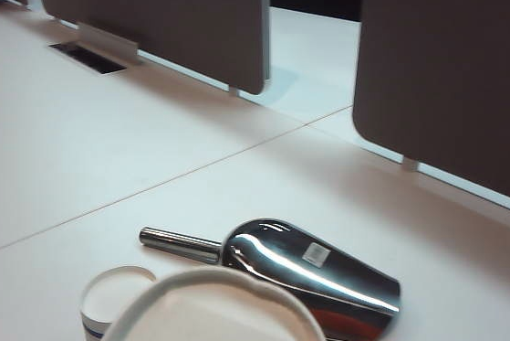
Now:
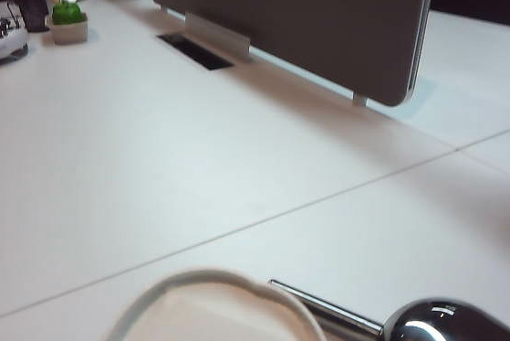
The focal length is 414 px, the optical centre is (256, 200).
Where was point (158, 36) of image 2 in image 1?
[51, 45]
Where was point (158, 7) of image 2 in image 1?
[51, 18]
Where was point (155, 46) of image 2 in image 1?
[49, 54]
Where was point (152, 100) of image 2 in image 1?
[47, 103]
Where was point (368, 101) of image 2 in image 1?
[240, 92]
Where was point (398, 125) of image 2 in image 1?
[264, 109]
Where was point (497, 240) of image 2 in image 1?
[323, 185]
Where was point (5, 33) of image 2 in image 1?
out of view
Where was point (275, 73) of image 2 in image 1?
[164, 73]
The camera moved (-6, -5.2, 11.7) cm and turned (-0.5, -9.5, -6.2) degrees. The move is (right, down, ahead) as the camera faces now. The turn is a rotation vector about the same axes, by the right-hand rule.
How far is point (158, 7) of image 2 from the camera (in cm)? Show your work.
In image 1: (51, 18)
Lens distortion: small
Without the rotation = (51, 18) rotated by (0.5, 9.5, 6.2) degrees = (149, 8)
Shift in x = 149 - 158 = -9 px, too small to triangulate
Estimated depth ≈ 156.0 cm
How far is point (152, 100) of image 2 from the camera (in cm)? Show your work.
In image 1: (47, 103)
Lens distortion: small
Without the rotation = (47, 103) rotated by (0.5, 9.5, 6.2) degrees = (138, 88)
Shift in x = 138 - 152 = -14 px
Pixels from centre = 138 - 256 = -118 px
Depth = (focal length · move right - pixels from centre · move ahead) / shift = (414 · (-6) - (-118) · 11.7) / (-14) = (-2484 - (-1380.6)) / (-14) = -1103.4 / (-14) = 78.8 cm
